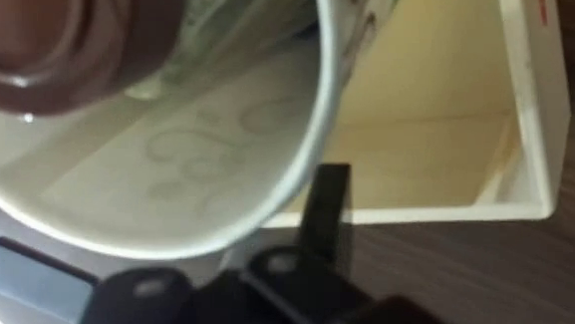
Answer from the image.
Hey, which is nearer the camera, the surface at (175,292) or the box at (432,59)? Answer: the surface at (175,292)
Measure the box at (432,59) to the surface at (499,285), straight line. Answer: 3.4 in
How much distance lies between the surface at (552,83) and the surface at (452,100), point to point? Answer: 1.7 in
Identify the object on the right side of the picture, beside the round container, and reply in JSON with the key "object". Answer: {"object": "open box"}
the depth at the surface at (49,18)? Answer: 4.5 in
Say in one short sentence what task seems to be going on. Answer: A gripper seems to be handling a white container with items inside it.
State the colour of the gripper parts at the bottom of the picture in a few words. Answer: Mostly black
